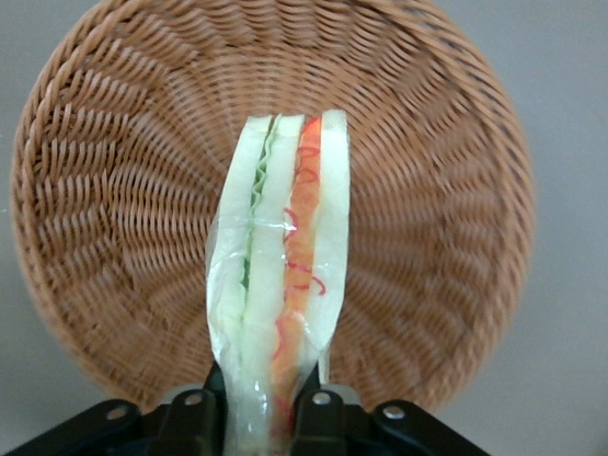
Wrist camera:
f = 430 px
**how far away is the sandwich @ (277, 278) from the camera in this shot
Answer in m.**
0.145 m

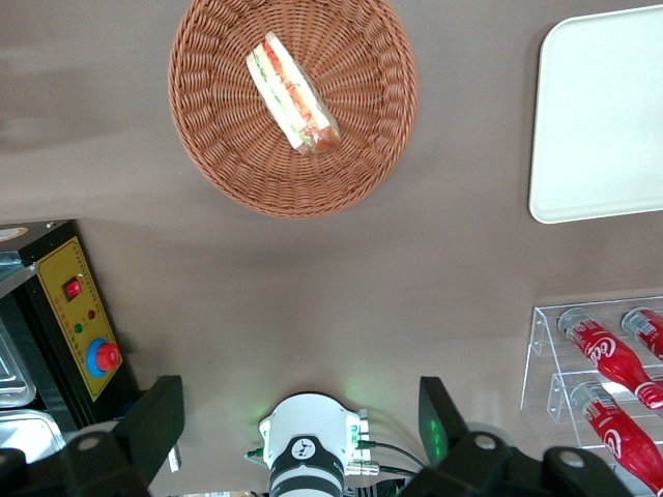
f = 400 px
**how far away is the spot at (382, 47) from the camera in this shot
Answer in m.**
0.470 m

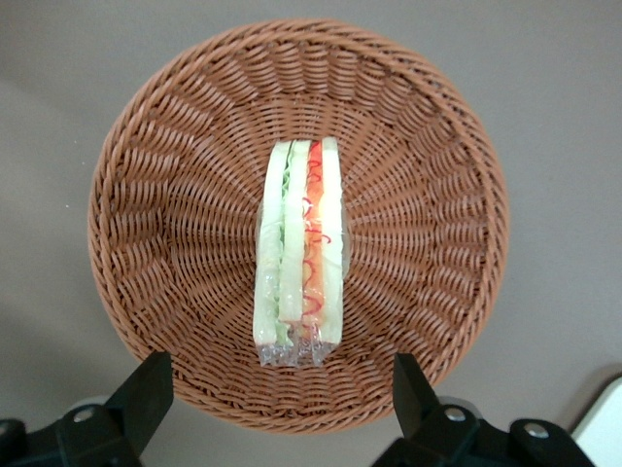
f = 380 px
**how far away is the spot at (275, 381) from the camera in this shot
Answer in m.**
0.307 m

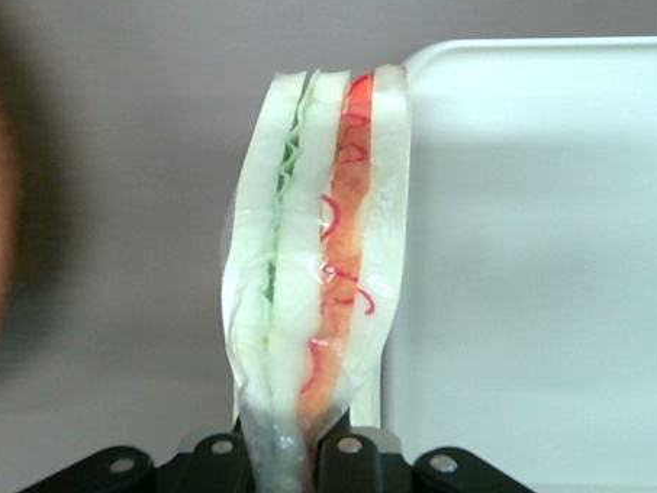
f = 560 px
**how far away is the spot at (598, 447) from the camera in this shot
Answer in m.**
0.316 m

